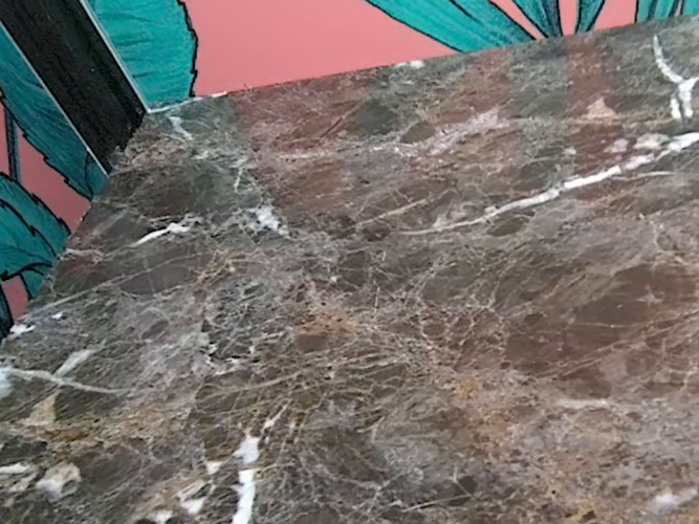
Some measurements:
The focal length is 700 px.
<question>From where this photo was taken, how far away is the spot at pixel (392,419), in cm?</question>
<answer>Looks like 22.4 cm.</answer>
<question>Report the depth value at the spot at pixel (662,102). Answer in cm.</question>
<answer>It's roughly 30.3 cm from the lens.</answer>
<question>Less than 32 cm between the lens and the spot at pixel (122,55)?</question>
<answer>No</answer>
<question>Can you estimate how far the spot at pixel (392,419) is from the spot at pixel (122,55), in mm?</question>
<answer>Roughly 317 mm.</answer>
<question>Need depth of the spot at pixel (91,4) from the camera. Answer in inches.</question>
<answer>Roughly 18.2 in from the viewpoint.</answer>
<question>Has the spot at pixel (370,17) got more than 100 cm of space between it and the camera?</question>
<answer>No</answer>
